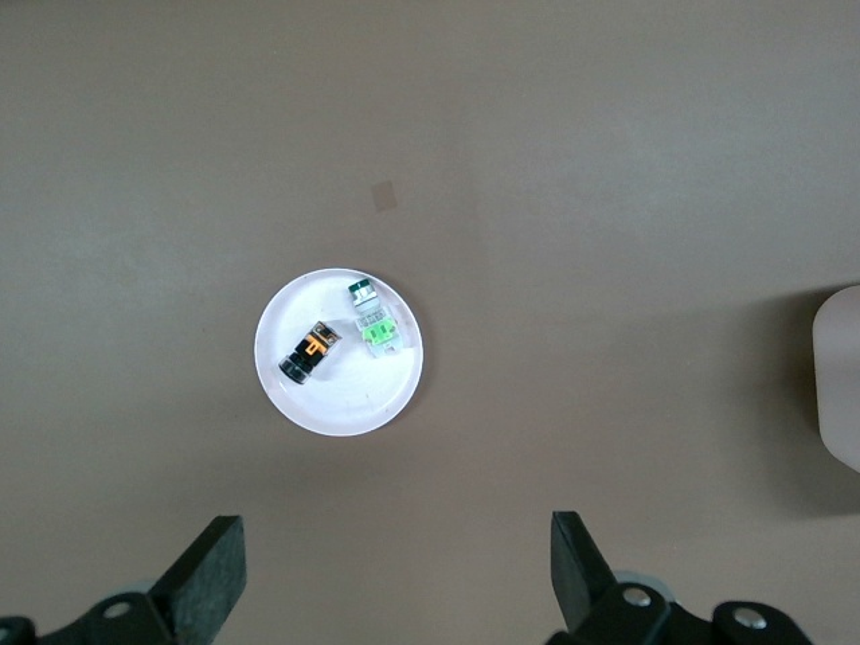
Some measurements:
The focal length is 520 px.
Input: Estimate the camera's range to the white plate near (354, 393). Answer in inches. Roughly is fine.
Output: It's roughly 23 inches from the lens.
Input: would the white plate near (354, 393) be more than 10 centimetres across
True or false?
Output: true
